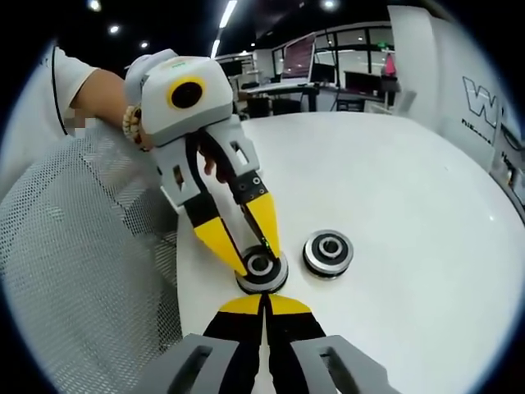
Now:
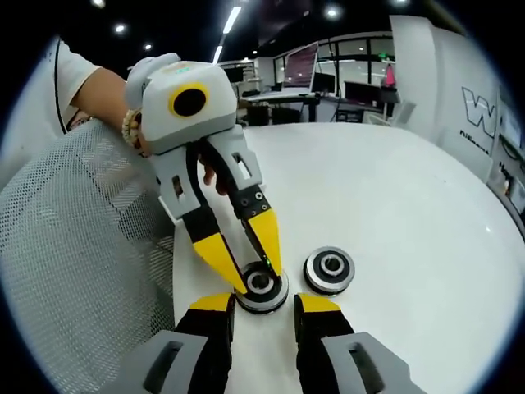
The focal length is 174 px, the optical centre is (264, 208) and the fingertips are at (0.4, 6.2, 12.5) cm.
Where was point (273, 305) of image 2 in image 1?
[273, 287]
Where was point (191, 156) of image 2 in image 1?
[190, 146]
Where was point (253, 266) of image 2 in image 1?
[254, 250]
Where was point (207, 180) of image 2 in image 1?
[207, 171]
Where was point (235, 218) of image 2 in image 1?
[235, 204]
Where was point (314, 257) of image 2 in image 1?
[313, 240]
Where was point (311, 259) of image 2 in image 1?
[310, 242]
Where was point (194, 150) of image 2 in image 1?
[194, 141]
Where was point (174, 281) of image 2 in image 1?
[178, 271]
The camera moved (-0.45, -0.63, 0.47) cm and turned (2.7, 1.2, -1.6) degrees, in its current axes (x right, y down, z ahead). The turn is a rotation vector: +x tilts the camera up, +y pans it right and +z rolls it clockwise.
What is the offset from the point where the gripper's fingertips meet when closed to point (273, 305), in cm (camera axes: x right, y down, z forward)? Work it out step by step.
In image 1: (273, 287)
Lens distortion: too large to triangulate
Depth by eye ≈ 10.8 cm
Right of the camera ≈ 0.6 cm
Down from the camera ≈ 6.8 cm
From the fingertips = (right, down, depth) − fingertips = (0.6, 6.8, 10.8) − (0.4, 6.2, 12.5) = (0.2, 0.6, -1.7) cm
Between the fingers? yes
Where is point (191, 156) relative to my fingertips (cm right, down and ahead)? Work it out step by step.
In image 1: (190, 146)
Lens distortion: too large to triangulate
Depth by eye ≈ 13.3 cm
Right of the camera ≈ -6.2 cm
Down from the camera ≈ -4.4 cm
From the fingertips = (right, down, depth) − fingertips = (-6.2, -4.4, 13.3) − (0.4, 6.2, 12.5) = (-6.6, -10.6, 0.8) cm
Between the fingers? no
